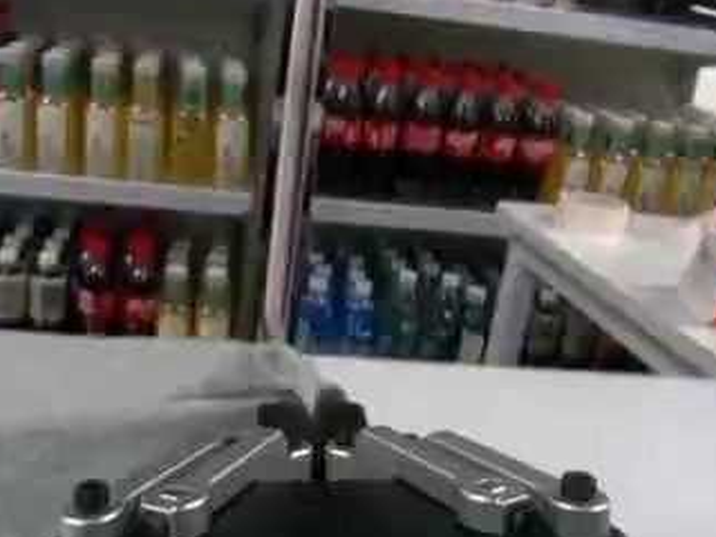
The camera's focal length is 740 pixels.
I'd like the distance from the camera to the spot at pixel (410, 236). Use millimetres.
1518 mm.
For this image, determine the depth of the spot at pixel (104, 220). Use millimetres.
1366 mm.
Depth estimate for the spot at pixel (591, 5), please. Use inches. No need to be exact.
52 in.
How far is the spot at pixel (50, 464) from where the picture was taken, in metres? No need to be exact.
0.36 m.
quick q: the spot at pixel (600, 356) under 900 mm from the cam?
No.
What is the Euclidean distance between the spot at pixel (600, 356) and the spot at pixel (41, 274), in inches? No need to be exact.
41 in.
